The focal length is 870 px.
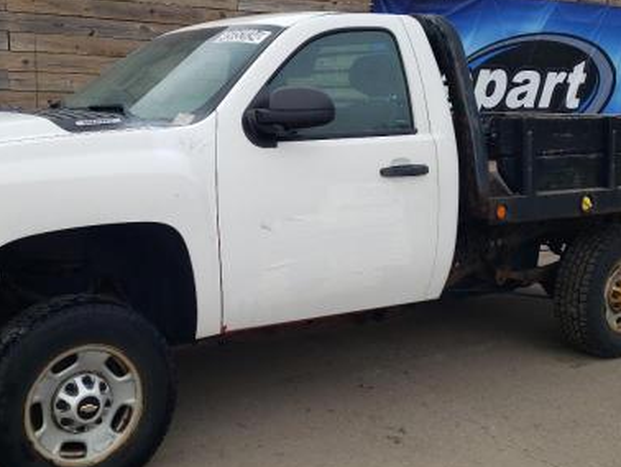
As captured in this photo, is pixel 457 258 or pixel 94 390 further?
pixel 457 258

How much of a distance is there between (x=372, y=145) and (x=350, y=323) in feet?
3.18

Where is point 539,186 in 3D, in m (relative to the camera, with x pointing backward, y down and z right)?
(-4.71, -0.25, 1.22)

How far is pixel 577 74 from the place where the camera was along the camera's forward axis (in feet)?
35.2

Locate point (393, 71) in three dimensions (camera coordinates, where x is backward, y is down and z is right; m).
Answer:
(-4.28, -0.80, 0.41)

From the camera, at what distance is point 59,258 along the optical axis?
3488mm

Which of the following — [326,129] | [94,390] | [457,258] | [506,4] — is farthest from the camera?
[506,4]

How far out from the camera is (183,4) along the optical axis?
7610 mm

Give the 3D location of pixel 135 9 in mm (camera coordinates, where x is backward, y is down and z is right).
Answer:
(-7353, -1929, -1505)

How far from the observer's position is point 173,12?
756cm

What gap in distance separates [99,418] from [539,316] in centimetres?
387

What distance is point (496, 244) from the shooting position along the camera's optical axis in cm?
485

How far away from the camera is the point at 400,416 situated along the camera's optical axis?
14.1 ft

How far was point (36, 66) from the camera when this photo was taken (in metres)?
6.93

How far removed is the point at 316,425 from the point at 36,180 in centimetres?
185

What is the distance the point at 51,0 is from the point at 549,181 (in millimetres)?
4341

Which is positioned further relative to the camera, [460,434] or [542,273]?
[542,273]

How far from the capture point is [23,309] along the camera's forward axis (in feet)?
11.3

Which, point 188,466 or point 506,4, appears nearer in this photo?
point 188,466

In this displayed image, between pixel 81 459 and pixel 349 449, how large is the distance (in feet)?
3.96

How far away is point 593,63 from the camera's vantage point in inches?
428

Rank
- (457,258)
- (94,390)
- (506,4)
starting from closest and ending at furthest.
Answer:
1. (94,390)
2. (457,258)
3. (506,4)

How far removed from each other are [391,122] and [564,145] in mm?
1158
